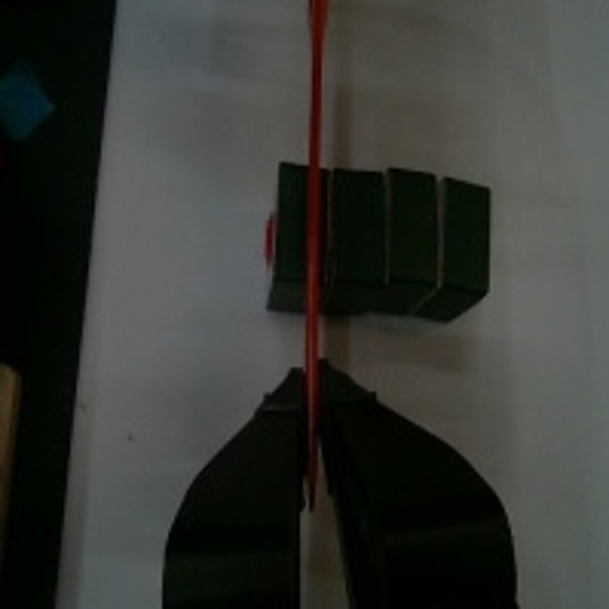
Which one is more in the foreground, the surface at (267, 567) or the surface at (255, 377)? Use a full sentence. Comparing the surface at (267, 567) with the surface at (255, 377), the nearer to the camera is the surface at (267, 567).
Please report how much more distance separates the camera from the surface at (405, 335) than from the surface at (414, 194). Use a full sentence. The front-to-back separation from the surface at (414, 194) back to the surface at (405, 335) is 41 millimetres.
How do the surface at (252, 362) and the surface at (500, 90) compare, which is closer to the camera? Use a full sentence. In the depth comparison of the surface at (252, 362) and the surface at (500, 90), the closer one is the surface at (252, 362).
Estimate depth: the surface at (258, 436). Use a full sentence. Measured from the camera, the surface at (258, 436) is 96 millimetres away.
